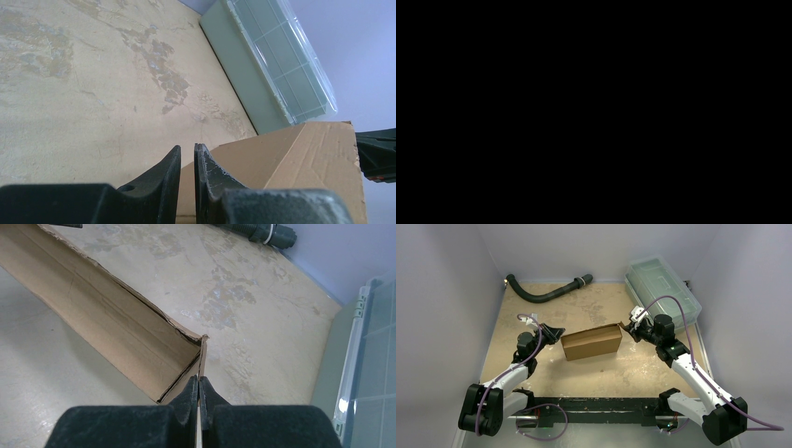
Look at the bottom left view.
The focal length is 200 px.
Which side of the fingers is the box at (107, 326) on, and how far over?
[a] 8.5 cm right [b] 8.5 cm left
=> [b]
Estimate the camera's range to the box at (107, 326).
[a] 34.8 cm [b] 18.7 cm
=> [b]
